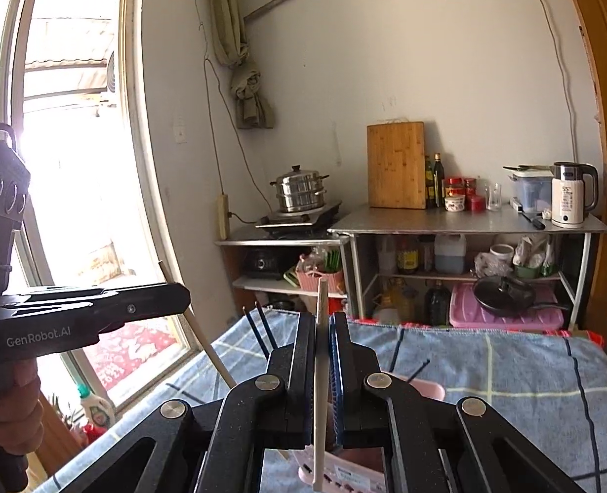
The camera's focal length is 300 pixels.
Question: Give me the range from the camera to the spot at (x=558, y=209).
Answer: Roughly 0.82 m.

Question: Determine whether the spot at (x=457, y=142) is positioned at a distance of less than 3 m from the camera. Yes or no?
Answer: yes

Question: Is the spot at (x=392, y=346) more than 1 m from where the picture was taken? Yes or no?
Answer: no

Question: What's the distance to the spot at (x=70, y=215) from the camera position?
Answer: The camera is 2.81 m from the spot at (x=70, y=215).

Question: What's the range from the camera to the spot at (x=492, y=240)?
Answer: Its depth is about 1.33 m.

